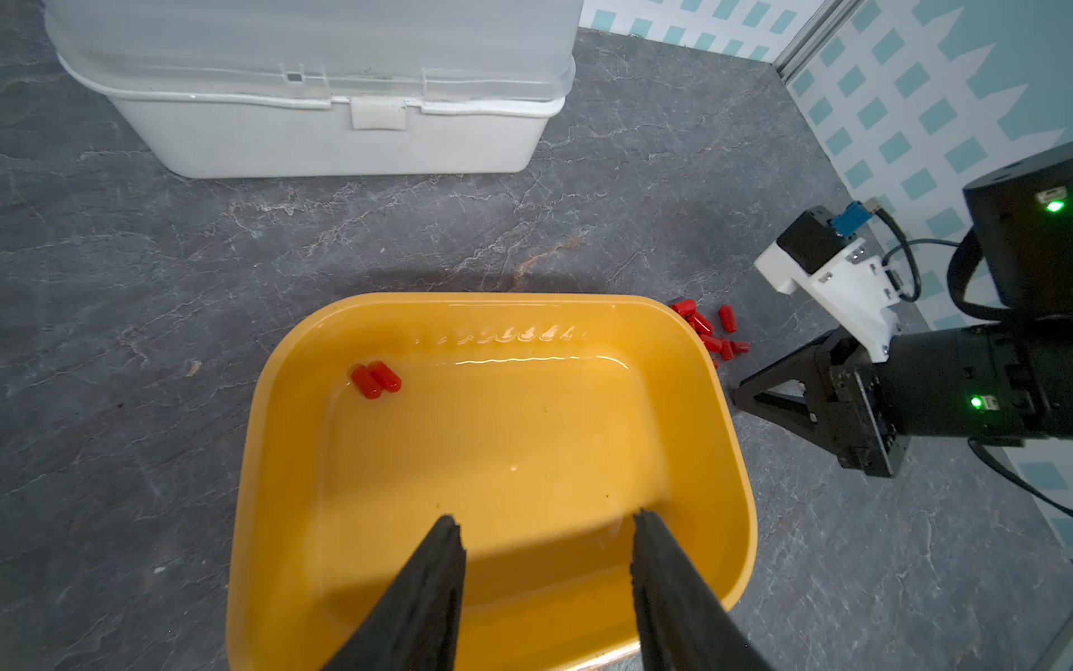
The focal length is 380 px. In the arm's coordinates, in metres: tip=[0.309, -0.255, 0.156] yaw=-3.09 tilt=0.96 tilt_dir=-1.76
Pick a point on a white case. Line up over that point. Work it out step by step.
White case: pixel (325, 134)
Going straight down, the gripper lands at: (460, 529)
Offset right in the picture ≈ -0.109 m
Offset up in the picture ≈ 0.205 m
Picture right, in the arm's axes = (cos(yaw), sin(yaw)) = (cos(-3.09), sin(-3.09)) = (-0.999, -0.052)
Picture up, in the arm's axes = (-sin(yaw), cos(yaw)) = (0.052, -0.999)
Move = offset right × picture right + offset up × picture up = -0.109 × (-0.999, -0.052) + 0.205 × (0.052, -0.999) = (0.120, -0.199) m
Goal = tip + move = (0.309, -0.255) + (0.120, -0.199) = (0.429, -0.454) m
Distance to move = √(0.120² + (-0.199)²) = 0.232 m
Lined up before moving (within 0.02 m)? 0.232 ≥ 0.02, so no
